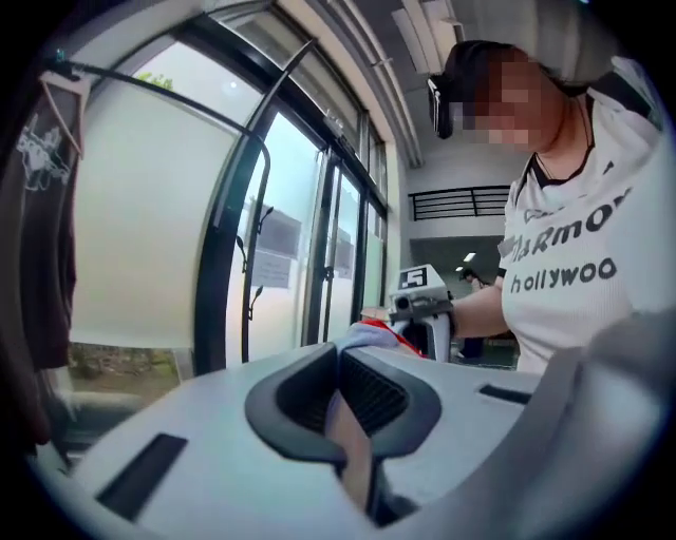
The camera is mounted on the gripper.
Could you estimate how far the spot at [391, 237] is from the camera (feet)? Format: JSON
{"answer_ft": 9.1}

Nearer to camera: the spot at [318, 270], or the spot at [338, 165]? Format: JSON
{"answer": "spot at [318, 270]"}

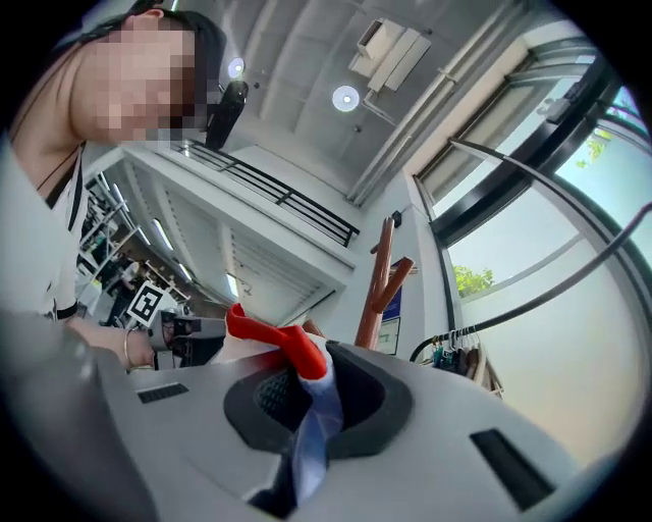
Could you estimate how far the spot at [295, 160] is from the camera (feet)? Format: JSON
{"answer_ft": 10.8}

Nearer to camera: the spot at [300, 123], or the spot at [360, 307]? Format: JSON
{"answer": "spot at [360, 307]"}

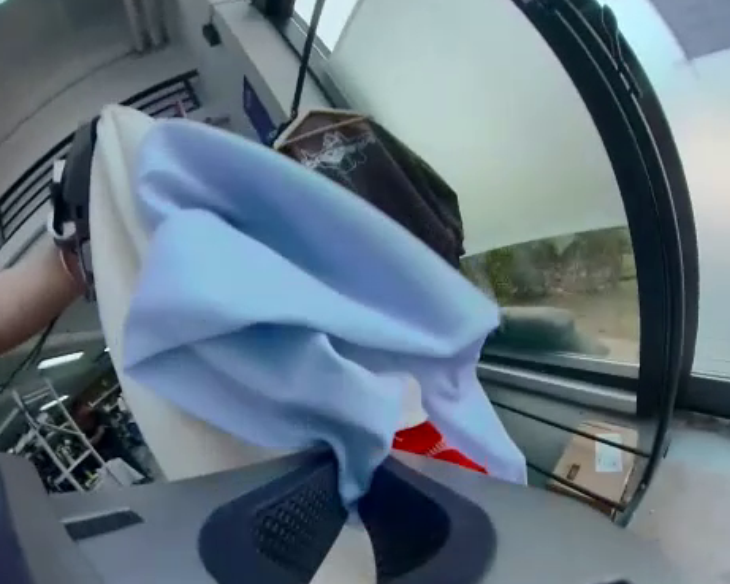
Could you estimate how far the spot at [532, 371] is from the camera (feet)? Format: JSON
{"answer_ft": 3.0}

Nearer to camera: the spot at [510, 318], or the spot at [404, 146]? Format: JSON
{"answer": "spot at [404, 146]"}

